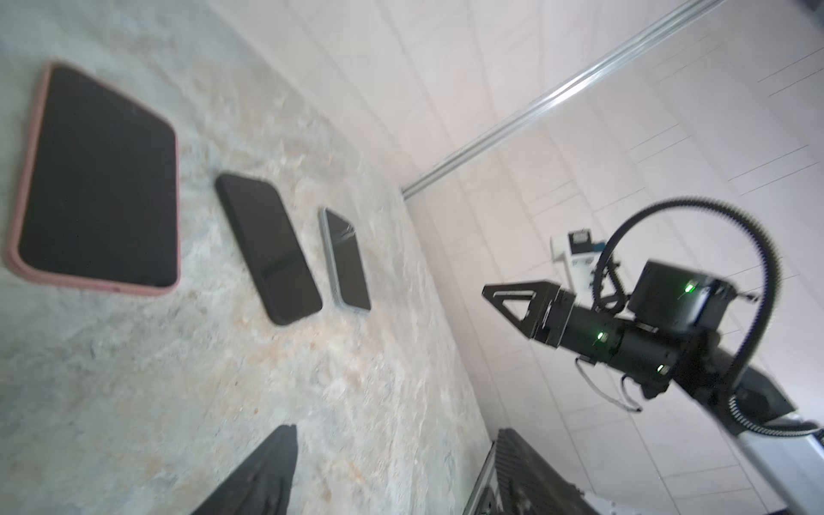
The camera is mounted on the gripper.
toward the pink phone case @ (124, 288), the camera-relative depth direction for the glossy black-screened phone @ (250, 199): closer
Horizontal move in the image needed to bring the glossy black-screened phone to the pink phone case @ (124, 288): left.
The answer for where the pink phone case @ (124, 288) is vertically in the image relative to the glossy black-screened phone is down.
